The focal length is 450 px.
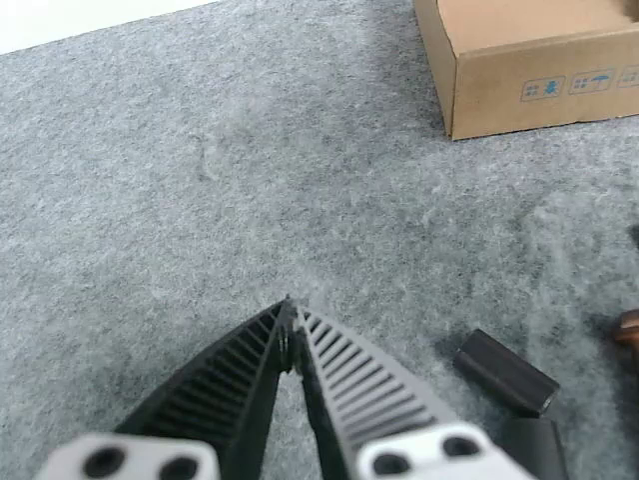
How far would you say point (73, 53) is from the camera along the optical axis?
395 mm

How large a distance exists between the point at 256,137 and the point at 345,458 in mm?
234

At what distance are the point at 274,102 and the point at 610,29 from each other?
0.617 feet

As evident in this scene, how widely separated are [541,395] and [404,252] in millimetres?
83

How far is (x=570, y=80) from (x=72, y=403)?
272mm

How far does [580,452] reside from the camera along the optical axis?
0.152 metres

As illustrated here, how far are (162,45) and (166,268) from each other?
0.228 meters

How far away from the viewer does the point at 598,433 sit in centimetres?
15.4

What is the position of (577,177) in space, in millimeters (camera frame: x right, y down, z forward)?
(123, -30, 216)

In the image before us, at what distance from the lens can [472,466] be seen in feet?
0.226

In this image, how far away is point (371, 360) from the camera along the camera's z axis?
0.325ft

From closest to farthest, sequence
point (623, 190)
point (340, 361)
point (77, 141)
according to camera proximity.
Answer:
point (340, 361) → point (623, 190) → point (77, 141)

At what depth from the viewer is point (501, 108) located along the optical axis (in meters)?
0.226

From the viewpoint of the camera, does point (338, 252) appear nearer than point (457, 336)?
No

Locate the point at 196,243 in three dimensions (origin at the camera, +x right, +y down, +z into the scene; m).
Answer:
(-0.066, 0.002, 0.240)

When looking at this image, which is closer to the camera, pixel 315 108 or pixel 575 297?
pixel 575 297

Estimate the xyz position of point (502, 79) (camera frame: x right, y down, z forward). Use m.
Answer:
(0.086, -0.075, 0.213)

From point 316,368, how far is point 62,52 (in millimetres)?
425

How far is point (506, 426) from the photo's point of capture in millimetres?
153

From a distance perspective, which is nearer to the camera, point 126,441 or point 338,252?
point 126,441

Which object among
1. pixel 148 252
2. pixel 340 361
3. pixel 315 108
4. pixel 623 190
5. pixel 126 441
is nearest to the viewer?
pixel 126 441

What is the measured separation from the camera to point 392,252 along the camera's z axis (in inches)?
8.36

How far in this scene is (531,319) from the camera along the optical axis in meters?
0.181
